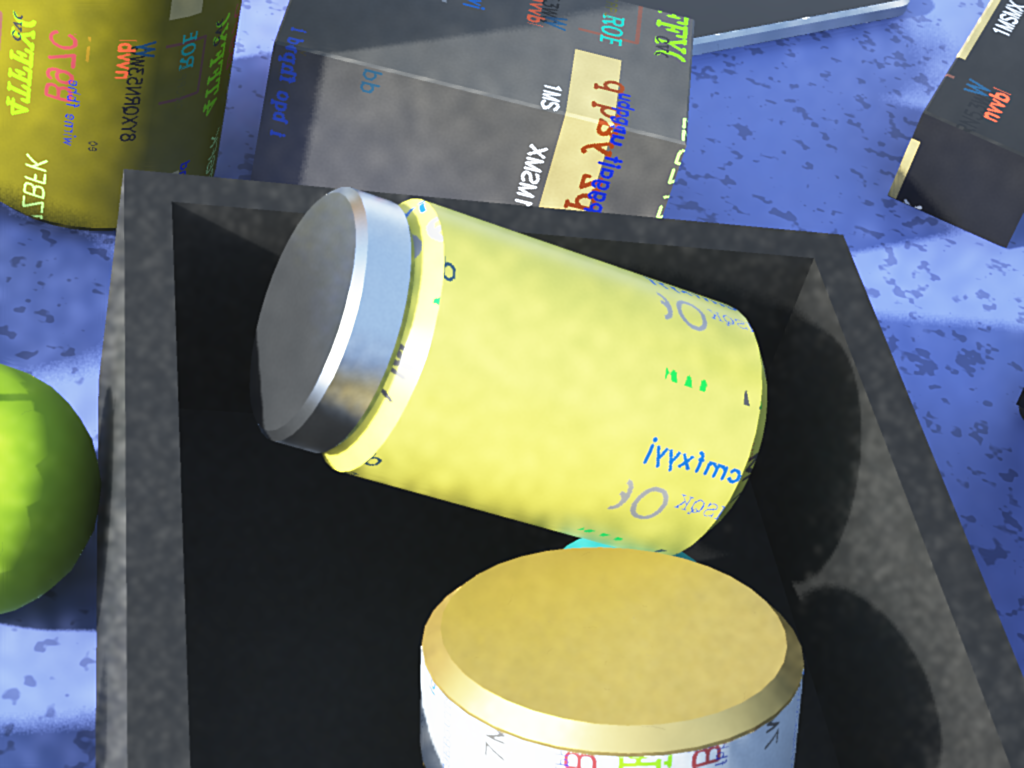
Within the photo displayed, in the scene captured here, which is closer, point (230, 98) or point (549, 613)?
point (549, 613)

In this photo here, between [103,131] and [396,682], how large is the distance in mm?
189

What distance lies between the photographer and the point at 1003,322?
69.4 centimetres

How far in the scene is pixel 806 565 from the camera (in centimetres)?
55.7

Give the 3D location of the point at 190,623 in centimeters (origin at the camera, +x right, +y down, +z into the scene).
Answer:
(-8.1, 6.0, 51.5)

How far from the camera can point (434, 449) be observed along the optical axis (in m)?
0.474

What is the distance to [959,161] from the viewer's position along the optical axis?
2.349 ft

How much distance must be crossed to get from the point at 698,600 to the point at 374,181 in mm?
223

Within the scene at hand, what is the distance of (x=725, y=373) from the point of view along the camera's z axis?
498 mm

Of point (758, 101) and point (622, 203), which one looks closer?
point (622, 203)

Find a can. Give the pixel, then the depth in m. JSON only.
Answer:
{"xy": [608, 667], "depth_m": 0.442}

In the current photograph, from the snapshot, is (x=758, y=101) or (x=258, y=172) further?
(x=758, y=101)

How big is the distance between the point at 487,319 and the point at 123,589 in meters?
0.102

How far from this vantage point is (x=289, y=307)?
0.492 metres

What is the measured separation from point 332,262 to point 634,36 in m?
0.221

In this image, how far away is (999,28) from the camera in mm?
768

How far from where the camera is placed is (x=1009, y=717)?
1.486ft

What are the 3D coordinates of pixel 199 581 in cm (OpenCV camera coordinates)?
(-8.0, 5.1, 52.6)
